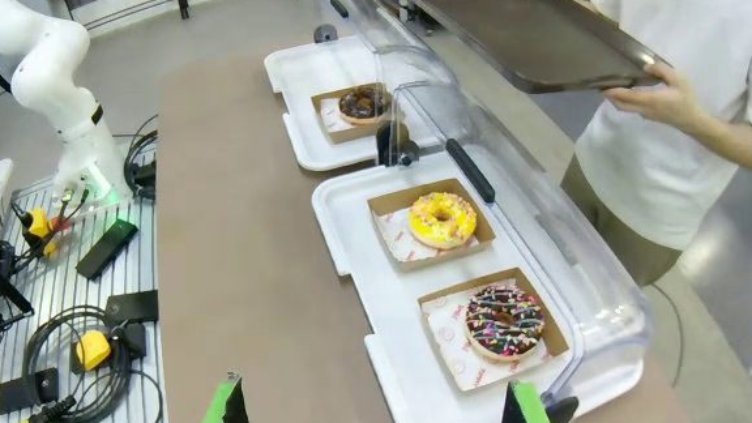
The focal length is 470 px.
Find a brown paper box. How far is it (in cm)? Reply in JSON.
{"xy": [383, 205], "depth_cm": 68.2}
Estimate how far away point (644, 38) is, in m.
0.563
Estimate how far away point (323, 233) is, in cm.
68.5
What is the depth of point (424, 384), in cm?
52.0
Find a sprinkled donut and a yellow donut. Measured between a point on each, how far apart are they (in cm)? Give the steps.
Sprinkled donut: pixel (504, 317), depth ≈ 52.6 cm
Yellow donut: pixel (444, 219), depth ≈ 65.4 cm
Offset across the image ≈ 13.2 cm
Depth offset = 65.4 - 52.6 = 12.8 cm
Straight-line distance = sqrt(offset across the image^2 + depth offset^2) = sqrt(13.2^2 + 12.8^2) = 18.4 cm
